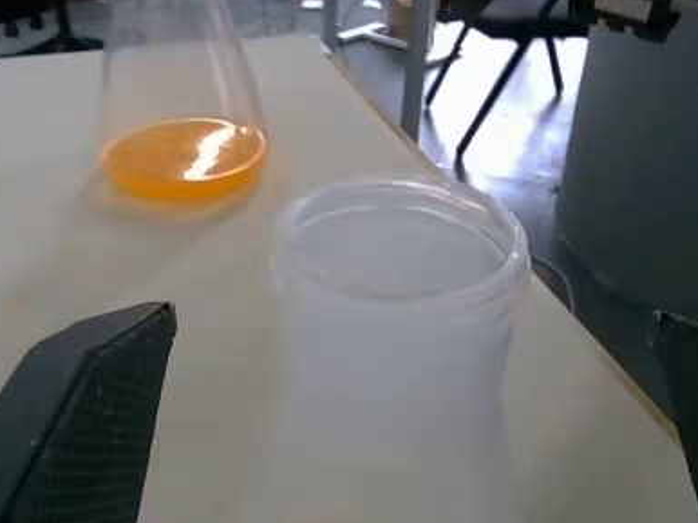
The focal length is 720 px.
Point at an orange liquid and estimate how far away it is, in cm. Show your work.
Pixel: (208, 165)
Opposite edges: (102, 160), (263, 160)
Span in the image = 263 - 102 = 161 px
Real span ≈ 8.4 cm
Depth = focal length * real span / span in the image = 720 * 8.4 / 161 = 37.6 cm
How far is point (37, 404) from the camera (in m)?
0.067
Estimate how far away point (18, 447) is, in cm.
6.2
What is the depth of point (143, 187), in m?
0.380
